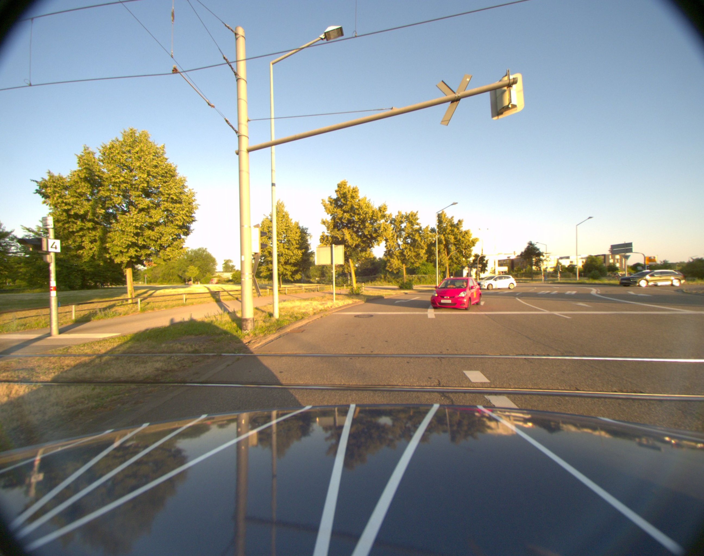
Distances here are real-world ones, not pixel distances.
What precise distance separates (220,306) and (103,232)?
6.64m

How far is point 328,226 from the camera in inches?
769

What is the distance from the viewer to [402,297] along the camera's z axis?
19.7 metres

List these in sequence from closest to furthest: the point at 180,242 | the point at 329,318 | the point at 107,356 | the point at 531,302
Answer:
1. the point at 107,356
2. the point at 329,318
3. the point at 531,302
4. the point at 180,242

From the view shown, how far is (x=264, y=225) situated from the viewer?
2317cm

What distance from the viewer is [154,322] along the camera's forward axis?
1007cm

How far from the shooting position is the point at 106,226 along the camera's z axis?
14442mm

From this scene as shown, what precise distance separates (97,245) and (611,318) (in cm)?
2388

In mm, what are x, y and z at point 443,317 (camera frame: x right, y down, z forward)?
(3483, 1437, 9587)

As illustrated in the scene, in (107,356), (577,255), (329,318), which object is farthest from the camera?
(577,255)

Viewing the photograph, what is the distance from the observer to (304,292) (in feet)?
81.7

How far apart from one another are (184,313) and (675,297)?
25.8 metres

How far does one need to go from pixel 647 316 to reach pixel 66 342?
18.6m

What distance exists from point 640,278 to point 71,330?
4182 centimetres

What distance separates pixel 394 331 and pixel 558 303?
10468 millimetres

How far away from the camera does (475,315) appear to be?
397 inches

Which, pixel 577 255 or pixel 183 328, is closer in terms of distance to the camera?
pixel 183 328

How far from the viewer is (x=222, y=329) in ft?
26.8

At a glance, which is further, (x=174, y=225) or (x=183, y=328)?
(x=174, y=225)

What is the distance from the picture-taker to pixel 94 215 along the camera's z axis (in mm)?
11263

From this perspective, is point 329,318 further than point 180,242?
No

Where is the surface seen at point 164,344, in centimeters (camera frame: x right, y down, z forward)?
(-508, 170, 665)

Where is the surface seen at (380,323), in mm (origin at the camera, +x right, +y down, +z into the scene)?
(988, 1546, 8998)
